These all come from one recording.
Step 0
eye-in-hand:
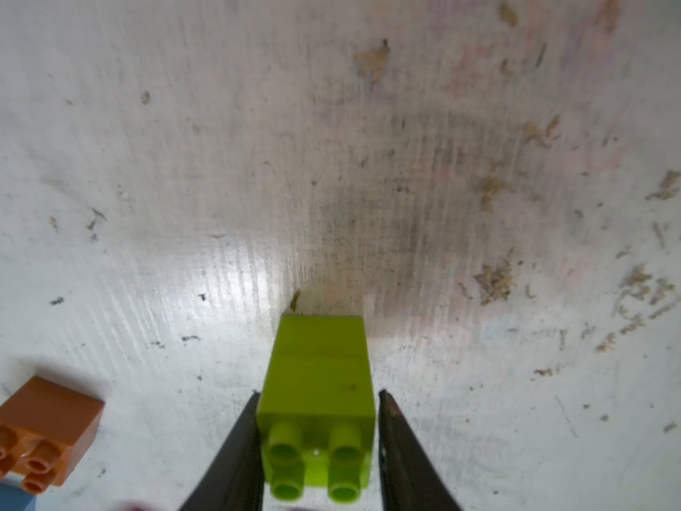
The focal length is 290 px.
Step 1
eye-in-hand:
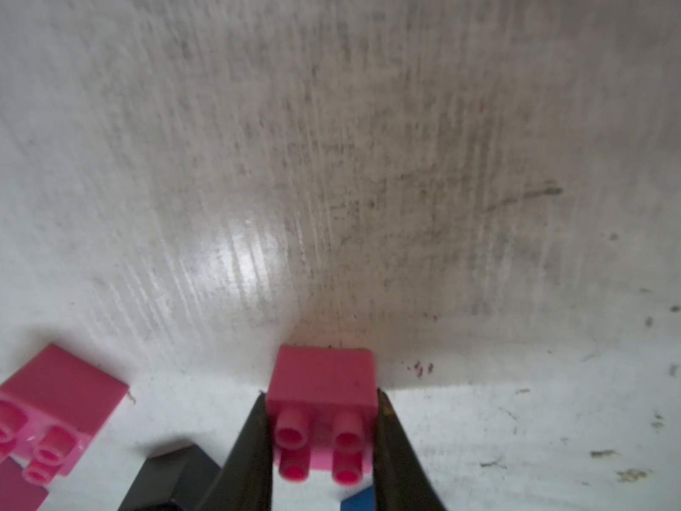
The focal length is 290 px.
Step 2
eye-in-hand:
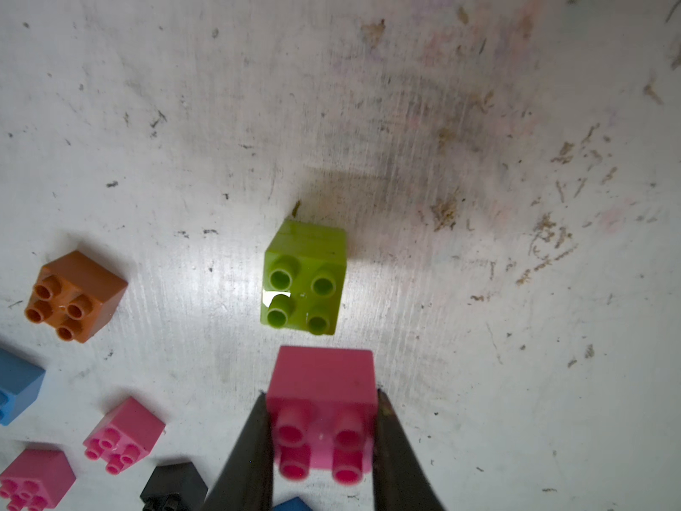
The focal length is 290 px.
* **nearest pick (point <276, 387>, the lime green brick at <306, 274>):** Point <276, 387>
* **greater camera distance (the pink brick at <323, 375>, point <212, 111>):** Point <212, 111>
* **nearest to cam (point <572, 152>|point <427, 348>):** Point <572, 152>
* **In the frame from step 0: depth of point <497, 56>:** 0.080 meters
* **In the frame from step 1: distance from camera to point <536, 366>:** 0.101 meters
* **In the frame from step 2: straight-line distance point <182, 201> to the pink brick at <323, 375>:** 0.106 meters
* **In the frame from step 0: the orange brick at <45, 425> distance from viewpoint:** 0.109 meters
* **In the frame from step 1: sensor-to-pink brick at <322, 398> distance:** 0.083 meters
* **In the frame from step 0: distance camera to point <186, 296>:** 0.105 meters
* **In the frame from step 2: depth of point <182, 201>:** 0.138 meters
